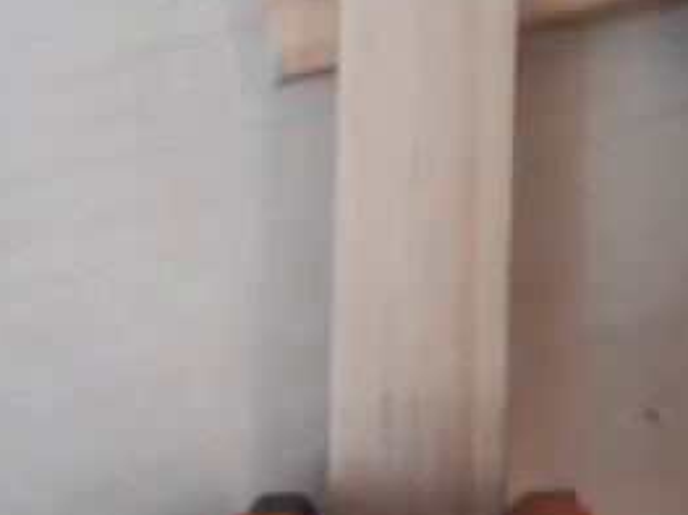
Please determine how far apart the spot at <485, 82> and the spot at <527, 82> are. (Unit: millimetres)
Roughly 27 millimetres.

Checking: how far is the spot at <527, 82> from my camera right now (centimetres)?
I'd say 14.4 centimetres.

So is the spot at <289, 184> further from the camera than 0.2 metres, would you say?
No.

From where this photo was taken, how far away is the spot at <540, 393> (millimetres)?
About 141 millimetres from the camera.

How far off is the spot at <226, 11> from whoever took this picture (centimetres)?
I'd say 13.6 centimetres.

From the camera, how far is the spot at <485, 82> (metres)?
The camera is 0.119 metres from the spot at <485, 82>.

